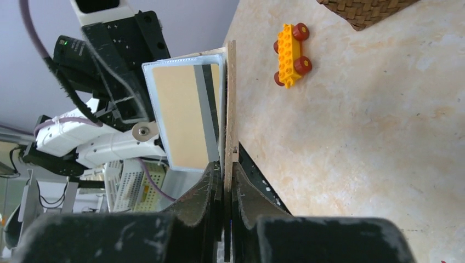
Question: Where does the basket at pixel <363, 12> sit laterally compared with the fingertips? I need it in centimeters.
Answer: 15.8 cm right

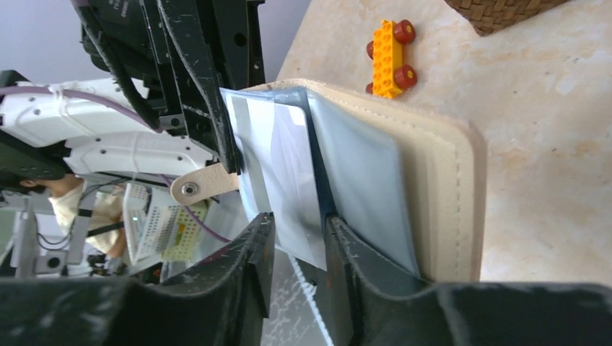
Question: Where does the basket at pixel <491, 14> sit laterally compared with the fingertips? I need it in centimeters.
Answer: 17.3 cm right

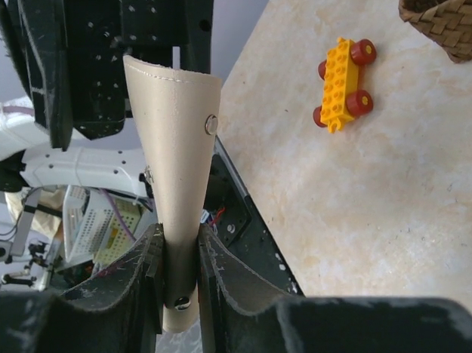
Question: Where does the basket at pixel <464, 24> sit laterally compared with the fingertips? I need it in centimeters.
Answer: 20.8 cm right

